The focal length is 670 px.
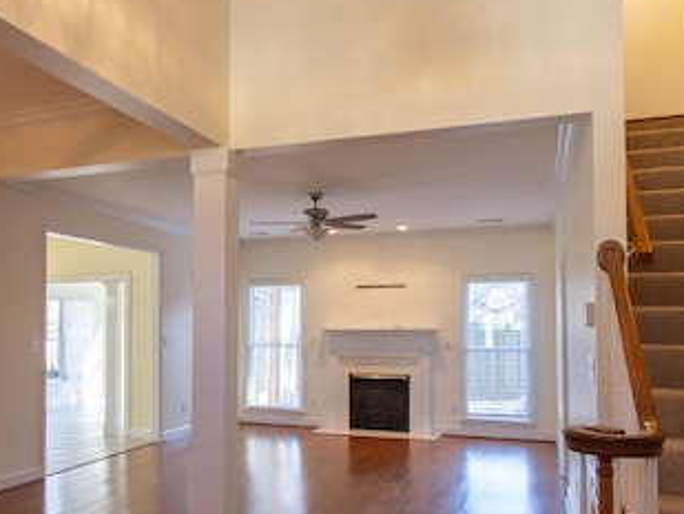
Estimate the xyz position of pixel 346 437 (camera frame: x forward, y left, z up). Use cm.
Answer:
(836, -3, -230)

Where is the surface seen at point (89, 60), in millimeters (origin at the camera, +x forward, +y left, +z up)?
(2290, 890, 684)

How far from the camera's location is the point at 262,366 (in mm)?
9483

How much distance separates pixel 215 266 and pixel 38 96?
1.44 meters

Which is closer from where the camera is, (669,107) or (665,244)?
(665,244)

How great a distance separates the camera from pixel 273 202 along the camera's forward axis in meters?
6.77

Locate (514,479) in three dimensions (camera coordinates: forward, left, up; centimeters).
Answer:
(626, -155, -206)

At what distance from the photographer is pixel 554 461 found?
23.3 feet

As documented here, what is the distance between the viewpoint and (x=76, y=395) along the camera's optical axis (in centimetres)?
1093

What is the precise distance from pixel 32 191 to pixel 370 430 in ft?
17.1

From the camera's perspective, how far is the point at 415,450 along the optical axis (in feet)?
24.9

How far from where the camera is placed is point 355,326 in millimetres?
9090

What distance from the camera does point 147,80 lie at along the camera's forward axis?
106 inches

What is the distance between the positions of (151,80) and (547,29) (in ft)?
5.53

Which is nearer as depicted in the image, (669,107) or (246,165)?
(246,165)

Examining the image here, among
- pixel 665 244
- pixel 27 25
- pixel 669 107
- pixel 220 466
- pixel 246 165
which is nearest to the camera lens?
pixel 27 25

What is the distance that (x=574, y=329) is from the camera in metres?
4.26

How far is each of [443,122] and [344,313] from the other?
627 centimetres

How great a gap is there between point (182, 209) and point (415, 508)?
383 centimetres

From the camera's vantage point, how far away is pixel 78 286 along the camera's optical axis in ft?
35.8

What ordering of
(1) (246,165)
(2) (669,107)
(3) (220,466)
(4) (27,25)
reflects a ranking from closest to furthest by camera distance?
(4) (27,25), (3) (220,466), (1) (246,165), (2) (669,107)

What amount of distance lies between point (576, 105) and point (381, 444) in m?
5.78

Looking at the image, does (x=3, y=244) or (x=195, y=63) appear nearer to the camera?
(x=195, y=63)
